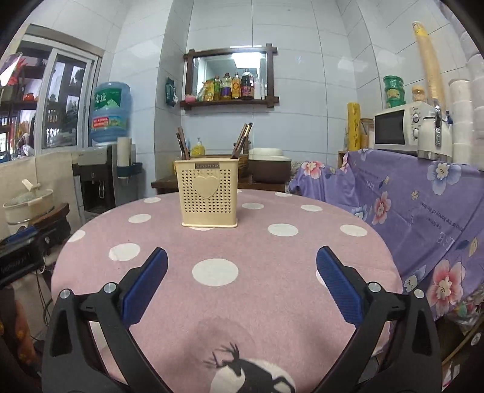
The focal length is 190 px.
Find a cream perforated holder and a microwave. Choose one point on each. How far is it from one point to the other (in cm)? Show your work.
Cream perforated holder: at (207, 182), depth ≈ 39.6 cm
Microwave: at (394, 127), depth ≈ 70.3 cm
Offset in the image plane ≈ 95.7 cm
Depth offset = 70.3 − 39.6 = 30.7 cm
Distance = √(offset in the image plane² + depth offset²) = √(95.7² + 30.7²) = 100.5 cm
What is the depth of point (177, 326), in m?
0.15
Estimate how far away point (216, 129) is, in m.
1.39
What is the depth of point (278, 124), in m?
1.33
